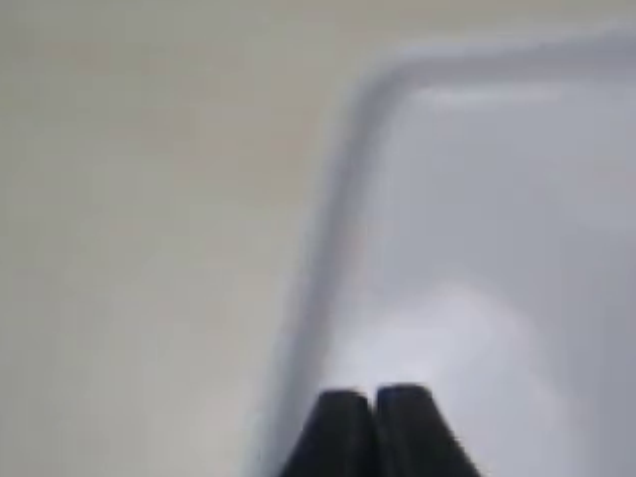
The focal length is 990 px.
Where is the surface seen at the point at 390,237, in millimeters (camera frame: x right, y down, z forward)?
(24, 0, 332)

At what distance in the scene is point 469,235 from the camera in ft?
1.028

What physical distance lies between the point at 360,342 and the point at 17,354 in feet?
0.567

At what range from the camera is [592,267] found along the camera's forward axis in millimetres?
282

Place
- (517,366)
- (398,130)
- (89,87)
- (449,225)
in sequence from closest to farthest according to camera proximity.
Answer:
(517,366), (449,225), (398,130), (89,87)

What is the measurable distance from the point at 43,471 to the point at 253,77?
175mm

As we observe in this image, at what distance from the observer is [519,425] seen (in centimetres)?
27.2

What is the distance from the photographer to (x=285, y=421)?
12.30 inches

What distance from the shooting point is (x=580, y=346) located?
0.894 ft

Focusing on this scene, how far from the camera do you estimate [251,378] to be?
34.0 centimetres

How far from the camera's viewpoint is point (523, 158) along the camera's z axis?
0.315 meters

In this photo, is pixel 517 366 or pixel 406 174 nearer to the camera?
pixel 517 366

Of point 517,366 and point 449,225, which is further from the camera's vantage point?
point 449,225

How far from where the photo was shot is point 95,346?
0.396 metres

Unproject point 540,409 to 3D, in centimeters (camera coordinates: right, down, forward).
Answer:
(6.0, 4.6, 27.1)

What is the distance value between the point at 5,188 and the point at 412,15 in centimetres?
22.5

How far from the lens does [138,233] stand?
414 mm

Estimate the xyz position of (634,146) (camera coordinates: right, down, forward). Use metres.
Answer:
(0.095, -0.027, 0.293)

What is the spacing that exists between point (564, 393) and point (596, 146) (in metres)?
0.079

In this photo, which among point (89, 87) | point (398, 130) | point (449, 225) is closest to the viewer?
point (449, 225)

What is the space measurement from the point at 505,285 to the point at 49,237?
23.2cm

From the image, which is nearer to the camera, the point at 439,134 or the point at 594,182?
the point at 594,182

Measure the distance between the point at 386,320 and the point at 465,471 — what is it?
0.222 meters
